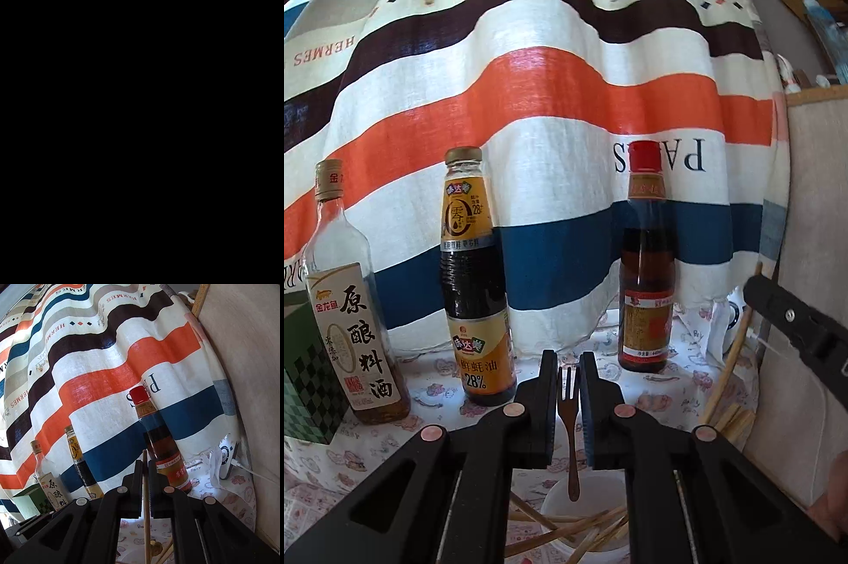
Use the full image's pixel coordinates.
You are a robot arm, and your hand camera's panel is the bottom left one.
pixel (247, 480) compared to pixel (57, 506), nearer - pixel (247, 480)
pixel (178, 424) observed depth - 23.3 centimeters
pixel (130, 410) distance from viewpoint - 29.6 centimeters
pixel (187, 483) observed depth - 25.4 centimeters
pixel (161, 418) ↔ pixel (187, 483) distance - 15.3 centimeters
